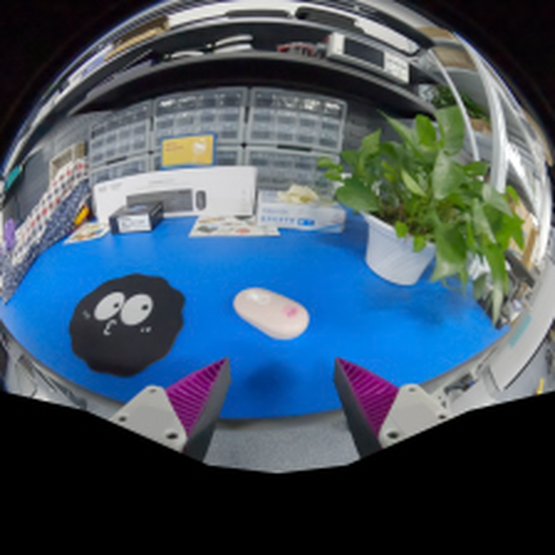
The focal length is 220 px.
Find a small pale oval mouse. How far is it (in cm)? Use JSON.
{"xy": [278, 315], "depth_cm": 25.2}
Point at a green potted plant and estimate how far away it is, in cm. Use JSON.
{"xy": [457, 226], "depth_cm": 19.1}
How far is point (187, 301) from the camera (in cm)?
29.6
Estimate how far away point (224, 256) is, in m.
0.406
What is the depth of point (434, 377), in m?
0.208
